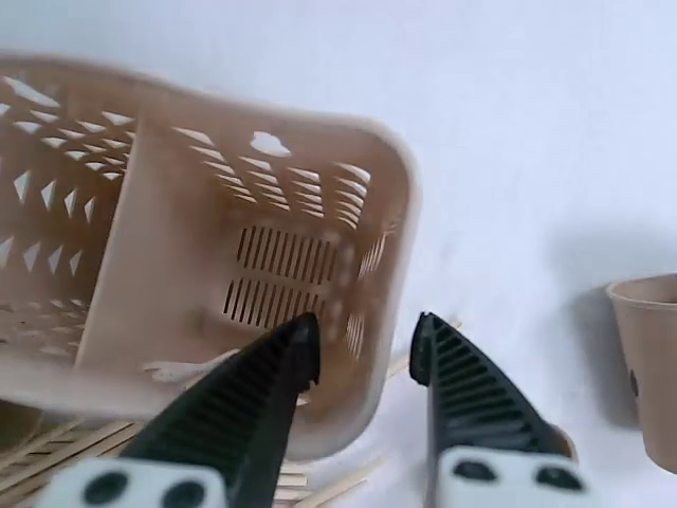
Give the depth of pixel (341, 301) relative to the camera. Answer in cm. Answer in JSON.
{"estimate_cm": 24.9}
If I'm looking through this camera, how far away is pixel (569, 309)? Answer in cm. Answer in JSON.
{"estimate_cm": 26.5}
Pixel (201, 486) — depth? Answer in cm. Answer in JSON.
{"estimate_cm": 7.4}
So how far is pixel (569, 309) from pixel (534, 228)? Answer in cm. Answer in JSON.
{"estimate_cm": 4.9}
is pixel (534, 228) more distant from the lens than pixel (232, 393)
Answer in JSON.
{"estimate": true}
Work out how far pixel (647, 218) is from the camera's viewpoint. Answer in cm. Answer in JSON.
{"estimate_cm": 26.8}
